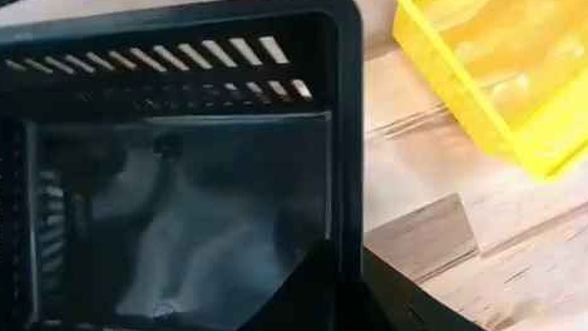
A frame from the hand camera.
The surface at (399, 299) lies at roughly 0.070 metres from the camera.
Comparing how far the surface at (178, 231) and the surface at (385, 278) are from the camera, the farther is the surface at (178, 231).
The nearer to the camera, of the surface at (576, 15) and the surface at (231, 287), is the surface at (231, 287).
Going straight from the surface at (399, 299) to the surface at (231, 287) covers 0.116 metres.
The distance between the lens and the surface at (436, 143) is 0.233 metres.
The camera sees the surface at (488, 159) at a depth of 0.236 metres.
